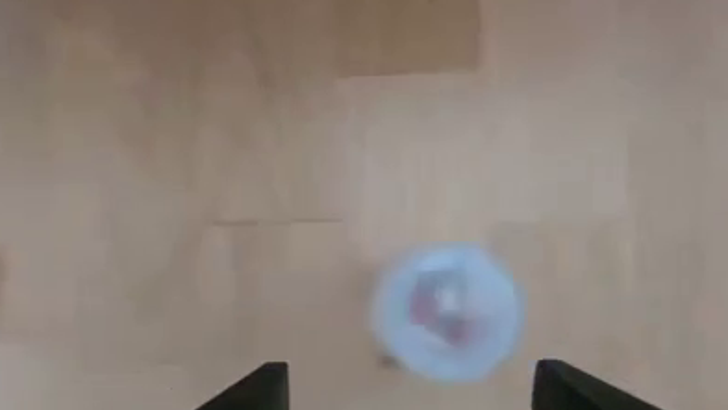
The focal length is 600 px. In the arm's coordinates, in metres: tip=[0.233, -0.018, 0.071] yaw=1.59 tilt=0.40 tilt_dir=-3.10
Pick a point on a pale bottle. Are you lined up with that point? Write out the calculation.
Pale bottle: at (447, 308)
Going straight down, the gripper lands at: (386, 350)
Gap right in the image ≈ 0.018 m
Gap up in the image ≈ 0.014 m
Image right, in the arm's axes = (cos(yaw), sin(yaw)) = (cos(1.59), sin(1.59)) = (-0.019, 1.000)
Image up, in the arm's axes = (-sin(yaw), cos(yaw)) = (-1.000, -0.019)
Move = gap right × image right + gap up × image up = 0.018 × (-0.019, 1.000) + 0.014 × (-1.000, -0.019) = (-0.014, 0.018) m
New position = tip + move = (0.233, -0.018) + (-0.014, 0.018) = (0.219, 0.000) m
Length of the move = √((-0.014)² + 0.018²) = 0.023 m
Lined up (within 0.02 m)? 0.023 ≥ 0.02, so no
